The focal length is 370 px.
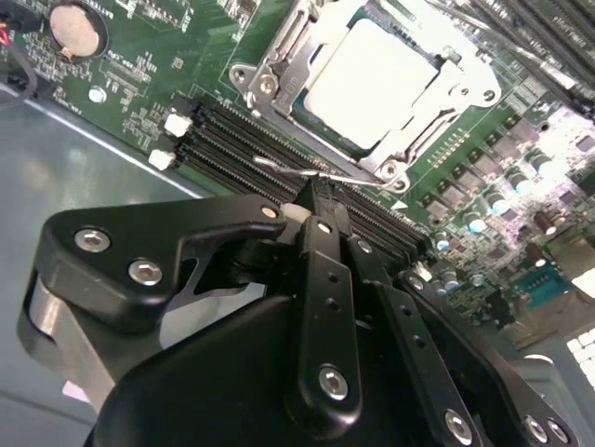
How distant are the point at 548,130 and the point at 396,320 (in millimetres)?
137

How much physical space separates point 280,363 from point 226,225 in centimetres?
3.9

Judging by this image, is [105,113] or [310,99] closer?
[310,99]

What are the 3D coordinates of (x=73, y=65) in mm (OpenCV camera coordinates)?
(-99, -70, 163)

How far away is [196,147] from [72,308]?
0.124 m

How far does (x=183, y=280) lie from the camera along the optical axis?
92mm

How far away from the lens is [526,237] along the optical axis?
0.659 feet

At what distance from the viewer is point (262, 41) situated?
0.154 metres

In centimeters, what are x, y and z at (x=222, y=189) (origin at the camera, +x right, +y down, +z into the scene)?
(-3.9, -1.7, 19.7)

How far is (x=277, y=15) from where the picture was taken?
148mm

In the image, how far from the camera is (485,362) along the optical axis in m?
0.092

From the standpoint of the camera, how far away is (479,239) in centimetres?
20.5

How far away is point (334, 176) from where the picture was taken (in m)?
0.187

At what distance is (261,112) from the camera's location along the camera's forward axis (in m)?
0.168

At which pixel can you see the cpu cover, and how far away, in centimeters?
(325, 130), 17.2 centimeters

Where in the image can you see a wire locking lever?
(283,169)

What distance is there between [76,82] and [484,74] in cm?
18.2

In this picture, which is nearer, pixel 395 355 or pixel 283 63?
pixel 395 355

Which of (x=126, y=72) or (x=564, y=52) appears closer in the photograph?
(x=564, y=52)
